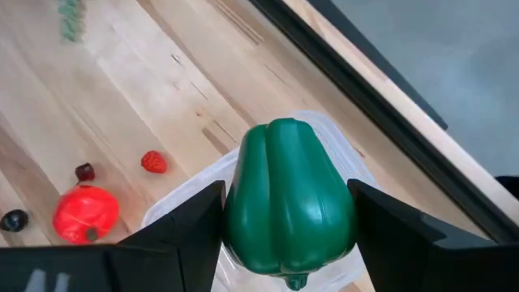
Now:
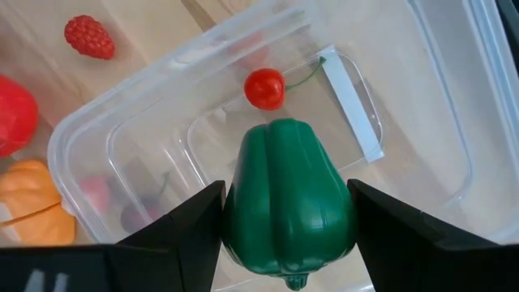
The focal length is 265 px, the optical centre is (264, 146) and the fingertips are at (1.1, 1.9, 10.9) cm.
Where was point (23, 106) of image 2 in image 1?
[110, 206]
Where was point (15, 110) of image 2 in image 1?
[105, 208]
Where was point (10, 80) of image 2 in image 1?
[104, 190]
